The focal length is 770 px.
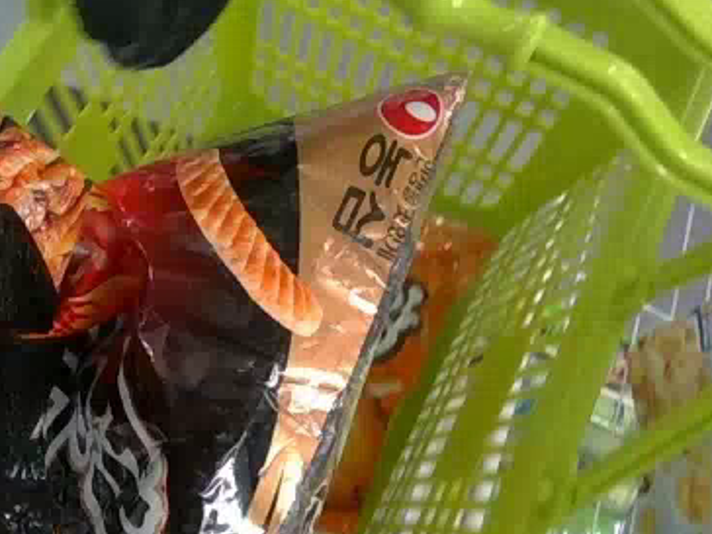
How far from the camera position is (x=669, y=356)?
0.484 m

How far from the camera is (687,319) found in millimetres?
490

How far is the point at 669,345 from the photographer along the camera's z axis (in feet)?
1.606

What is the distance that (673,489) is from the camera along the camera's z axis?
0.448 metres
